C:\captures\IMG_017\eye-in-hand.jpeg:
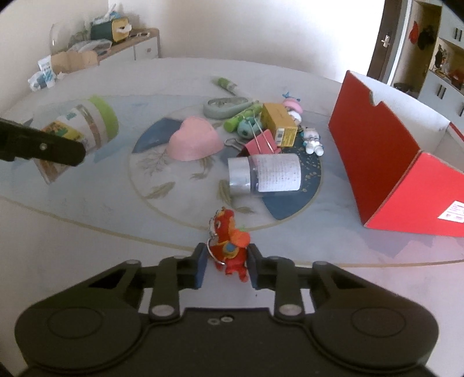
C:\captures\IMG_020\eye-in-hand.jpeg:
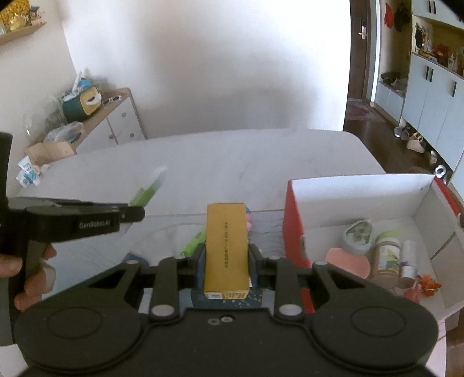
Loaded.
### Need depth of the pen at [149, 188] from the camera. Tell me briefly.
10.1 inches, roughly.

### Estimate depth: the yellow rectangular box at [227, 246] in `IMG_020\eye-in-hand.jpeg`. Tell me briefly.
Roughly 5.2 inches.

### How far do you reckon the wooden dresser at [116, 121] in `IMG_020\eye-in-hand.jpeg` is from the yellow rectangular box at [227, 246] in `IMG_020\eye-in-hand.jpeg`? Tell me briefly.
Roughly 41.8 inches in a straight line.

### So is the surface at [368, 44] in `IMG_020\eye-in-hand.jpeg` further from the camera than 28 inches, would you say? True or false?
True

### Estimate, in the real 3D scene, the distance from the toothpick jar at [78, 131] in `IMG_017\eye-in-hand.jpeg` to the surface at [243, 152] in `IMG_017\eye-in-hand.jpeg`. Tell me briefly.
About 6.5 inches.

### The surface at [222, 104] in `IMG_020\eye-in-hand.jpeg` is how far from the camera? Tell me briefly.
About 43.9 inches from the camera.

